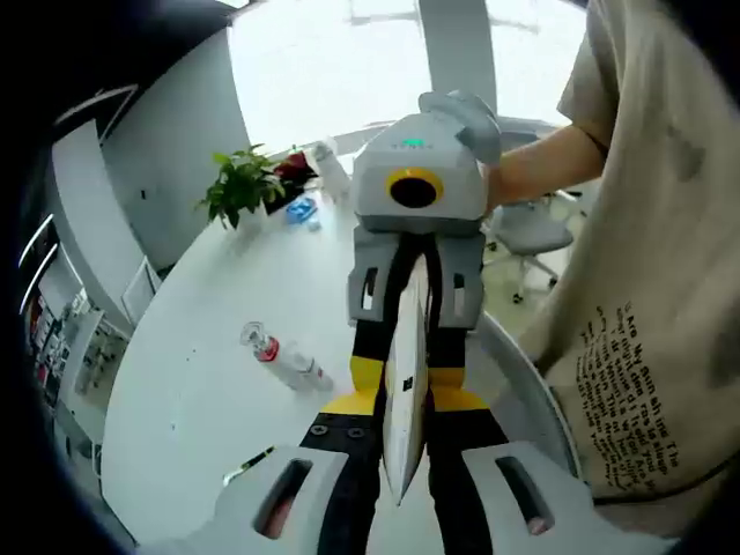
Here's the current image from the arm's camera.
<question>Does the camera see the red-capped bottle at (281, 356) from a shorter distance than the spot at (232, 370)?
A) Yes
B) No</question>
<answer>A</answer>
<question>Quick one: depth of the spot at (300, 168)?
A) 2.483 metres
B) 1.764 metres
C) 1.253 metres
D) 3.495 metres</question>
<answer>C</answer>
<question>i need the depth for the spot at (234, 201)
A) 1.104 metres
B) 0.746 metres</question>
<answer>B</answer>
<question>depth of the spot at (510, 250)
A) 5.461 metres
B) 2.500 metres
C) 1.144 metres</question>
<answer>C</answer>
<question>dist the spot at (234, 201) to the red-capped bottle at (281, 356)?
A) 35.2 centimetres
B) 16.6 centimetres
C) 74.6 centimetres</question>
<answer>C</answer>
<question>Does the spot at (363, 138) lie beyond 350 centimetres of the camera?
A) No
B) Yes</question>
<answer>A</answer>
